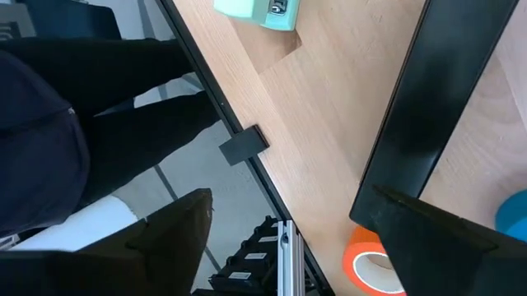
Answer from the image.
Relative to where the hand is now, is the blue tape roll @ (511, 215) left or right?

Right

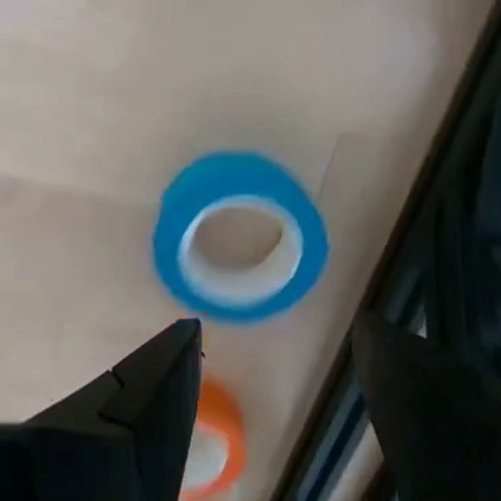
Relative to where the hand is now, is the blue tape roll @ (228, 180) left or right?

Left

